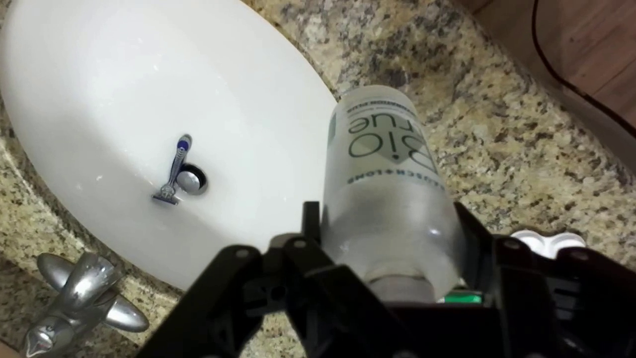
### What's the distance to the surface at column 460, row 131 from the camera position, in cm?
Approximately 29.5 centimetres.

### Which of the two, the surface at column 194, row 243 or the surface at column 344, row 202, is further from the camera?
The surface at column 194, row 243.

### Measure the surface at column 601, row 250 to the razor located at column 176, row 164, straight line. (Unit: cm)
Approximately 50.9 centimetres.

